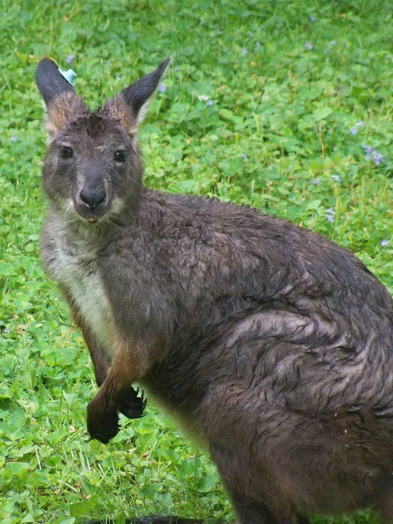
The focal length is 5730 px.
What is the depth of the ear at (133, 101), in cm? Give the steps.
Opposite edges: (168, 56), (130, 135)
Actual size ≈ 9.2 cm
Size in the image = √((168 − 130)² + (135 − 56)²) = 88 px
Distance from the camera = focal length × actual size ÷ size in the image = 5730 × 9.2 ÷ 88 = 599.0 cm
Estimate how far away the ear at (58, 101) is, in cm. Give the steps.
Opposite edges: (38, 62), (77, 118)
Actual size ≈ 7.2 cm
Size in the image = √((77 − 38)² + (118 − 62)²) = 68 px
Distance from the camera = focal length × actual size ÷ size in the image = 5730 × 7.2 ÷ 68 = 606.7 cm
